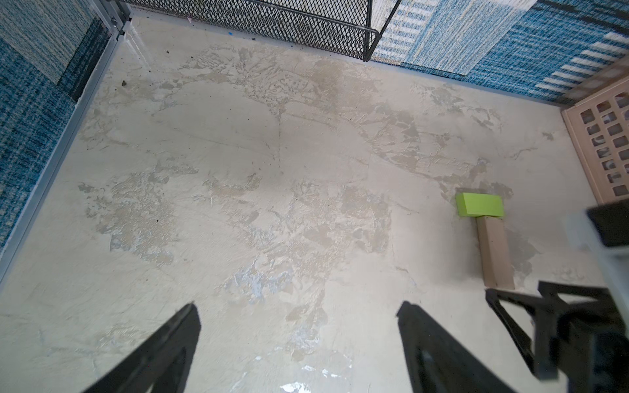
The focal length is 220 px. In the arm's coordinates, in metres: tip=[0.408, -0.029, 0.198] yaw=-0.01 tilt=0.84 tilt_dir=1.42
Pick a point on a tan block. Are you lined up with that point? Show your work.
Tan block: pixel (492, 235)
Where the gripper would land if lowered straight down: (285, 294)
Error right in the image ≈ 0.284 m
Error up in the image ≈ 0.069 m
Image right, in the arm's axes = (cos(yaw), sin(yaw)) = (cos(-0.01), sin(-0.01)) = (1.000, -0.010)
Image up, in the arm's axes = (-sin(yaw), cos(yaw)) = (0.010, 1.000)
Move = error right * image right + error up * image up = 0.284 * (1.000, -0.010) + 0.069 * (0.010, 1.000) = (0.285, 0.066) m
New position = tip + move = (0.408, -0.029) + (0.285, 0.066) = (0.693, 0.037) m
Distance to move = sqrt(0.285^2 + 0.066^2) = 0.293 m
Lined up (within 0.02 m)? 0.293 >= 0.02, so no
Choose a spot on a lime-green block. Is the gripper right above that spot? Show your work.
Lime-green block: pixel (475, 205)
Where the gripper would land if lowered straight down: (285, 294)
Error right in the image ≈ 0.264 m
Error up in the image ≈ 0.108 m
Image right, in the arm's axes = (cos(yaw), sin(yaw)) = (cos(-0.01), sin(-0.01)) = (1.000, -0.010)
Image up, in the arm's axes = (-sin(yaw), cos(yaw)) = (0.010, 1.000)
Move = error right * image right + error up * image up = 0.264 * (1.000, -0.010) + 0.108 * (0.010, 1.000) = (0.265, 0.105) m
New position = tip + move = (0.408, -0.029) + (0.265, 0.105) = (0.673, 0.076) m
Distance to move = sqrt(0.265^2 + 0.105^2) = 0.285 m
Lined up (within 0.02 m)? 0.285 >= 0.02, so no
